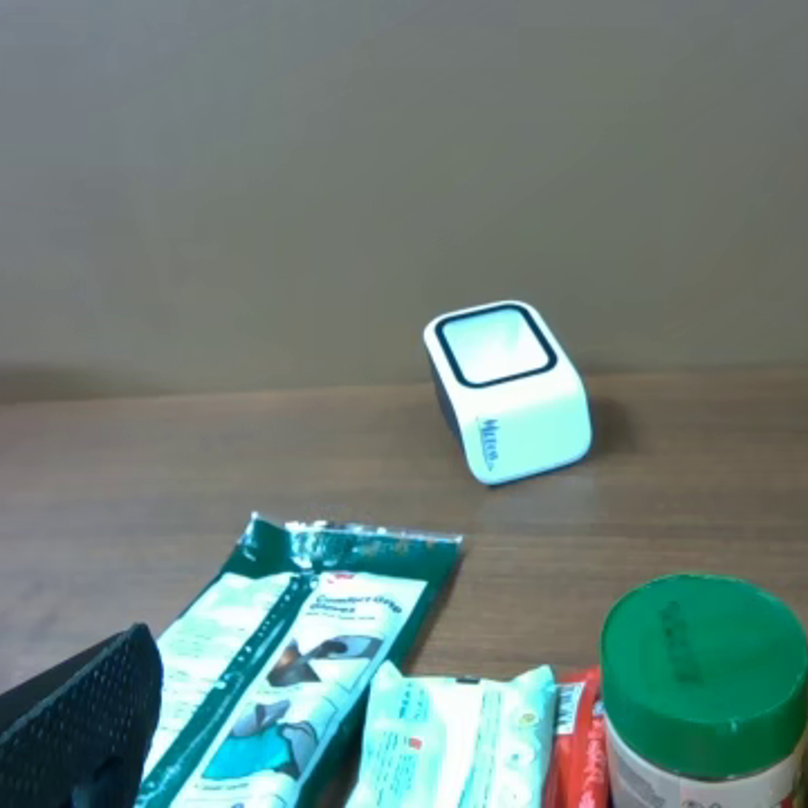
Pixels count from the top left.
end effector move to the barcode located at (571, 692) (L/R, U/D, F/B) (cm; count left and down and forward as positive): (-2.4, 16.9, 15.8)
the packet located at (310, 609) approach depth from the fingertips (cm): 23.0
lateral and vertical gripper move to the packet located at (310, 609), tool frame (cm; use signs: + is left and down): (10.7, 18.6)
